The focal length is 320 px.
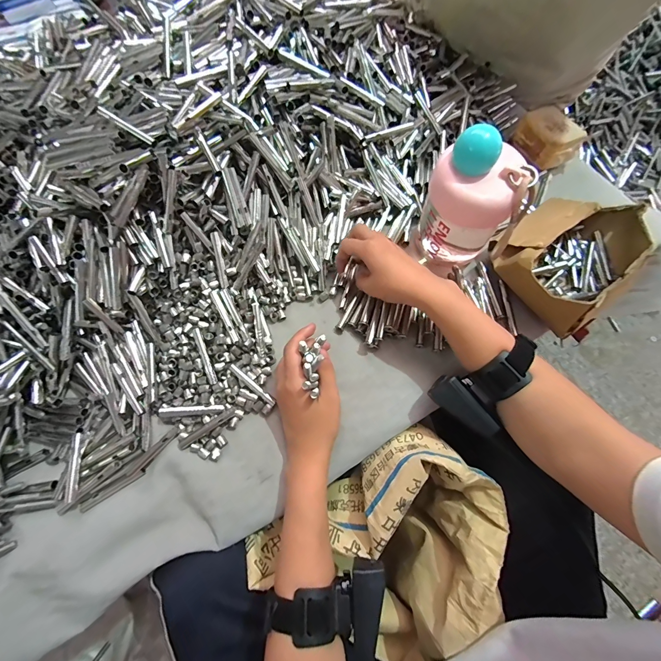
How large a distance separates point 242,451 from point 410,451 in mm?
181

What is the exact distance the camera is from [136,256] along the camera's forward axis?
0.357m

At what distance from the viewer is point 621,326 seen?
1106 mm

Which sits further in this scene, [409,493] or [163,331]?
[163,331]

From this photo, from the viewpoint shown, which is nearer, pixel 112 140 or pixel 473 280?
pixel 112 140

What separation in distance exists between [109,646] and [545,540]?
792 millimetres

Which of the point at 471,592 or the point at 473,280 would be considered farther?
the point at 473,280

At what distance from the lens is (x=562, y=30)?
0.399 m

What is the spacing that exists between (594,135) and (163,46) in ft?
2.715

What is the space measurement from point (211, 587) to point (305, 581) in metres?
0.114

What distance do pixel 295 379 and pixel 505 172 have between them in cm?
28.3

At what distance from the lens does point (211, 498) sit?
1.102 feet

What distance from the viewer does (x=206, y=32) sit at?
39.7 centimetres

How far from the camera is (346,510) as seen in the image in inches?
14.72

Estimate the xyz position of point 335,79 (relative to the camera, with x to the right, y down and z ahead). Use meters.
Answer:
(0.007, -0.325, 0.420)

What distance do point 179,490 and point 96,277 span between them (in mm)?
248

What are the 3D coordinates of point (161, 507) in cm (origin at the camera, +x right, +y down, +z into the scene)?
(-17.5, 18.3, 33.5)

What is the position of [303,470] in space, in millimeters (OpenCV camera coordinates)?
(-26, 134, 310)

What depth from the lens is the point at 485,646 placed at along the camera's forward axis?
312 mm

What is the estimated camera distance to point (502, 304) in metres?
0.404

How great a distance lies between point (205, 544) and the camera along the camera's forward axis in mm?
328
